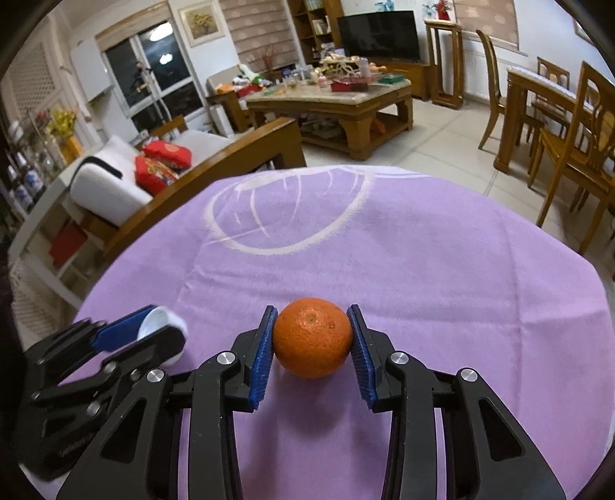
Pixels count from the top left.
As far as I can tell, the point at (358, 361) is 3.5 in from the camera.
The range offset of the point at (313, 99) beyond the cloth seen at (423, 269) is 48.2 in.
In this photo, of the orange seen at (312, 339) and the cap seen at (158, 319), the more distant one is the cap.
In the depth comparison of the point at (440, 326) and the point at (219, 355), the closer one is the point at (219, 355).
The distance between the lens and the point at (362, 427) is 3.8 in.
Looking at the point at (168, 144) and the point at (374, 425), the one further back is the point at (168, 144).
